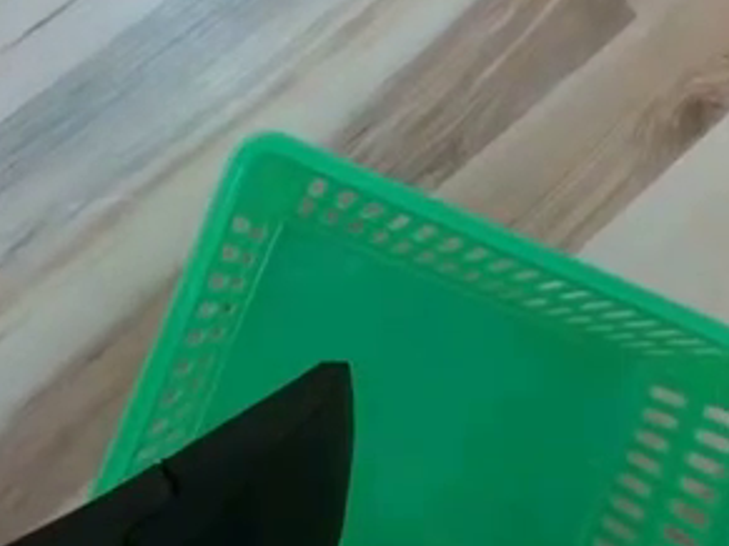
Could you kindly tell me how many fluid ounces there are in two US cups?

16 US fluid ounces

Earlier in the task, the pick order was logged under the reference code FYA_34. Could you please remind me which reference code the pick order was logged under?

FYA_34

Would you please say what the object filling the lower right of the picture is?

It is a green plastic basket with rows of small holes in its sides.

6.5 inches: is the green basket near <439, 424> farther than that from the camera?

yes

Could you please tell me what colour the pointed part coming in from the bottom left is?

Black

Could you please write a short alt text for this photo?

A green plastic basket on a wood-patterned surface, with a black pointed gripper part in front of it.

